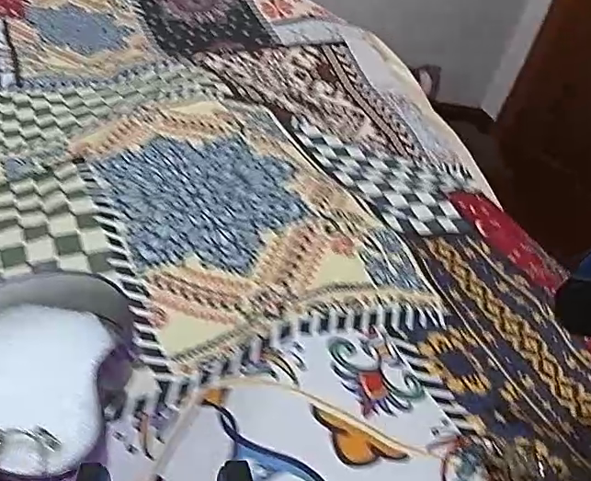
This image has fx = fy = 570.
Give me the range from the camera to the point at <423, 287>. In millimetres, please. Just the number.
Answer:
322
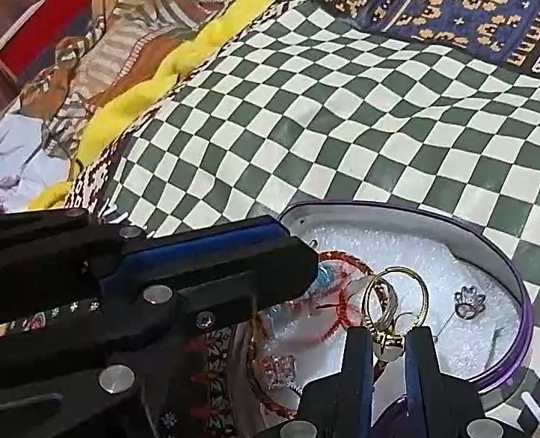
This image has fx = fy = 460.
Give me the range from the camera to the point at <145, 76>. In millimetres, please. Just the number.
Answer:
653
